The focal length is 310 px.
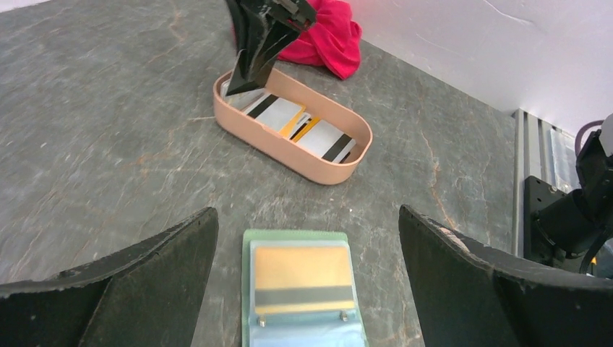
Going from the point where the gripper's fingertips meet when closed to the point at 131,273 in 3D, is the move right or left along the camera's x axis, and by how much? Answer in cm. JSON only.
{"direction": "left", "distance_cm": 4.2}

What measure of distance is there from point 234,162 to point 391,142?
223 mm

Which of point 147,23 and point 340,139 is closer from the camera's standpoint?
point 340,139

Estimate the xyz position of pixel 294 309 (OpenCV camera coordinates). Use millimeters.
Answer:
(-14, 110, 256)

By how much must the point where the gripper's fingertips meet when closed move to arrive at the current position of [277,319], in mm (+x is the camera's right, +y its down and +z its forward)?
(-26, 98, 100)

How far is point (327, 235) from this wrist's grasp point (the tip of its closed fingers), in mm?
164

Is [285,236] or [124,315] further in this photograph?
[285,236]

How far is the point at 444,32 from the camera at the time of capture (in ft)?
1.917

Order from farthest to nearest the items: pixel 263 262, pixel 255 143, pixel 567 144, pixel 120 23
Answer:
pixel 567 144 → pixel 120 23 → pixel 255 143 → pixel 263 262

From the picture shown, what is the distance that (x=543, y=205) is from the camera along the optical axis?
42.9 centimetres

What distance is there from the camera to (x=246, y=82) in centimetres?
36.5

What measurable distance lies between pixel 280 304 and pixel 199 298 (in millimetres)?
145

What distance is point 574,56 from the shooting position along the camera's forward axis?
52.5cm

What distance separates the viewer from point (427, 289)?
0.112 m

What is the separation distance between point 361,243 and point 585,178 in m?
0.253

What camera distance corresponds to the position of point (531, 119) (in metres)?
0.602

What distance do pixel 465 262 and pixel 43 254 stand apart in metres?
0.301

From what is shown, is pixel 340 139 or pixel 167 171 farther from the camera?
pixel 340 139

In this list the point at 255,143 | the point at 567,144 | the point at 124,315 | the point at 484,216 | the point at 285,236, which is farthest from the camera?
the point at 567,144

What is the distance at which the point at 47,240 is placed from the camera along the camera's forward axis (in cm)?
25.0

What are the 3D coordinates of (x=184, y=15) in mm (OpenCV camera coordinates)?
(-207, -259, 505)

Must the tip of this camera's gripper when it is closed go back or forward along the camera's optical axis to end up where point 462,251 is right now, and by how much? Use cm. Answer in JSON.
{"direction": "back", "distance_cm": 6.0}

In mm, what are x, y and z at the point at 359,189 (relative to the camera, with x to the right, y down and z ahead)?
(57, 17, 373)

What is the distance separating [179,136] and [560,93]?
65.3 cm

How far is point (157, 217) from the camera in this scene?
28.6cm

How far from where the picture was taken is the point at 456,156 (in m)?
0.464

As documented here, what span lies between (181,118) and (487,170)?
43.0cm
